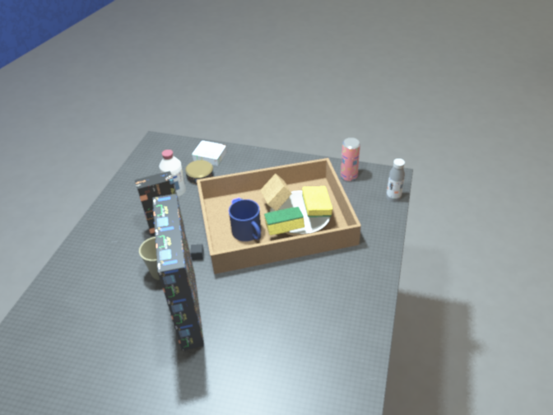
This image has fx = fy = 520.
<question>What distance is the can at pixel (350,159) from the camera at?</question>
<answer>5.1 feet</answer>
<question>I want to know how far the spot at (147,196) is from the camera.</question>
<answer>4.5 feet</answer>
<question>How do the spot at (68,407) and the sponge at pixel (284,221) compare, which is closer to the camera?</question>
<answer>the spot at (68,407)</answer>
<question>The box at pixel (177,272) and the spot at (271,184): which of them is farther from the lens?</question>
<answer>the spot at (271,184)</answer>
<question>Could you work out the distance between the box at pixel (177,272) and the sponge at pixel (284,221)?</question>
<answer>1.3 feet</answer>
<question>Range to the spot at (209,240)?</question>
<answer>4.4 feet</answer>
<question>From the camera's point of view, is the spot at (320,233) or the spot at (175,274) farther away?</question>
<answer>the spot at (320,233)</answer>
